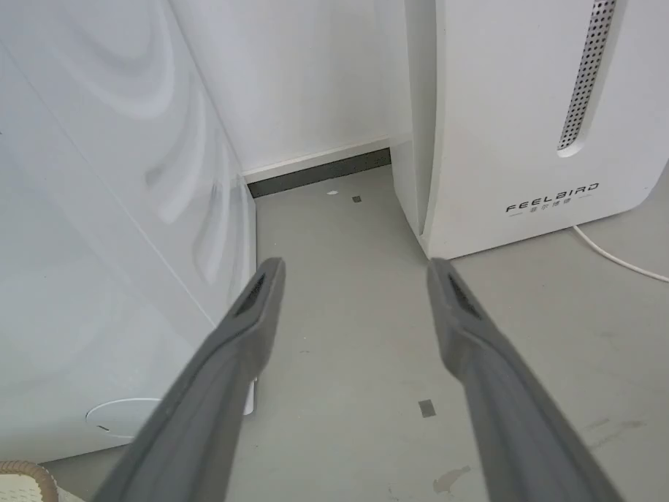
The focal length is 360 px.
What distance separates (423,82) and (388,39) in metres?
0.09

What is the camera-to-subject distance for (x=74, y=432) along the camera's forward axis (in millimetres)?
414

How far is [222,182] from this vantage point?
0.61 meters

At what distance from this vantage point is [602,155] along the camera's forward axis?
461 mm

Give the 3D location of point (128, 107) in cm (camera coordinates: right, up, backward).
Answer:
(-19.2, 13.4, -33.8)

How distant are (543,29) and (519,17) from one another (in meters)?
0.03

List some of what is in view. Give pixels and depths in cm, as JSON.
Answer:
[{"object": "white FEELBIRD appliance", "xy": [540, 98], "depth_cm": 38.5}]

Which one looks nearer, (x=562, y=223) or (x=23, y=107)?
(x=23, y=107)

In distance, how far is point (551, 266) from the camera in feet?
1.78

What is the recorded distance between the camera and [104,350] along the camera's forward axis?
31.9 cm

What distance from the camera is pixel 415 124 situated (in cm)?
44.3

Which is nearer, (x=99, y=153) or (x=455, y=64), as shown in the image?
(x=99, y=153)

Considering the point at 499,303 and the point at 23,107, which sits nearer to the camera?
the point at 23,107

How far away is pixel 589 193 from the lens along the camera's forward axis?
51.2 cm

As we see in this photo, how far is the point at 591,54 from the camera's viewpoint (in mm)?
363

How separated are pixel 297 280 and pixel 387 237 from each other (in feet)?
0.60

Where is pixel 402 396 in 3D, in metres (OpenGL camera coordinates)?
(0.088, -0.189, -0.464)

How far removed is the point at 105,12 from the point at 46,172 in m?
0.22
